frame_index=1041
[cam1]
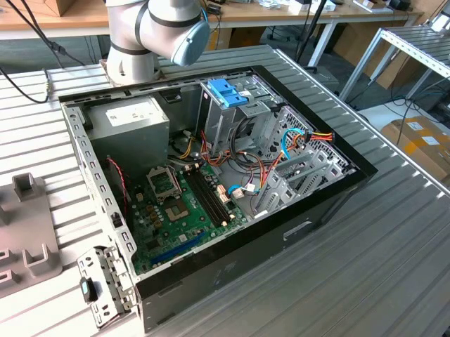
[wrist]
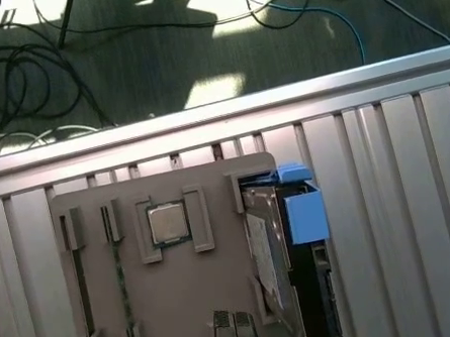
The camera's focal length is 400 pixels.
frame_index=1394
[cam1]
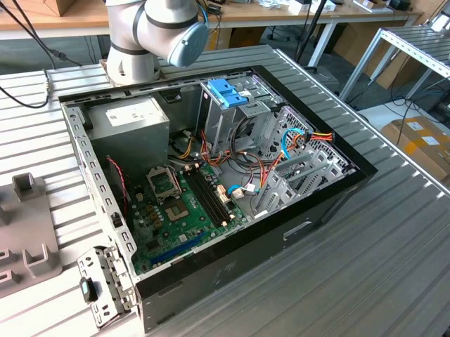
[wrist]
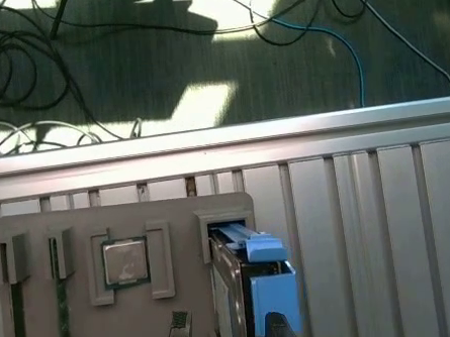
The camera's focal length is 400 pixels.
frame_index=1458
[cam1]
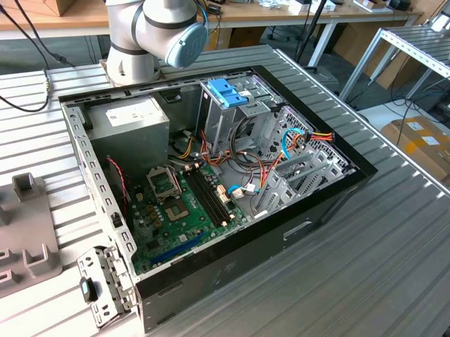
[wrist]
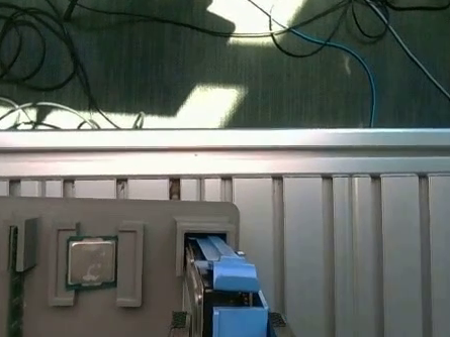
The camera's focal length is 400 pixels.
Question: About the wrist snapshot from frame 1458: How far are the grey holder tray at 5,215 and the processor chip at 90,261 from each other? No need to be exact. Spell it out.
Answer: seven centimetres

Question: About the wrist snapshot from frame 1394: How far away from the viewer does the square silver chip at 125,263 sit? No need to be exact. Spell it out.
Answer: thirty-one centimetres

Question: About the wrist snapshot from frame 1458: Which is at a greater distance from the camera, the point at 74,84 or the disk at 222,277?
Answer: the point at 74,84

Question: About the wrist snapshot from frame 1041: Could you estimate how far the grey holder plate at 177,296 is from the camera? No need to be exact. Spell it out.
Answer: thirty-six centimetres

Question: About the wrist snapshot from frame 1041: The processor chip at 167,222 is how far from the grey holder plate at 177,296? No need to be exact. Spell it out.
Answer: seven centimetres

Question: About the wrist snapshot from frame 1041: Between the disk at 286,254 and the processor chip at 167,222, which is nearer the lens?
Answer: the disk

